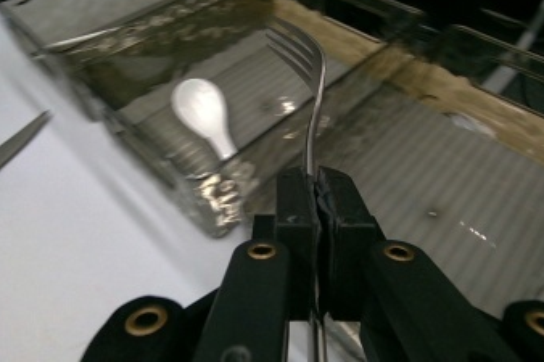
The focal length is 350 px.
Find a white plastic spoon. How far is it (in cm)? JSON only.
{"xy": [198, 102], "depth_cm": 31.9}
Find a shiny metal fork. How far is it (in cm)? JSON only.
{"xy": [304, 47], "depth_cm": 17.8}
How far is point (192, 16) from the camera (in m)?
0.346
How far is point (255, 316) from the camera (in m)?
0.054
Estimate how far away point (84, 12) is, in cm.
41.3
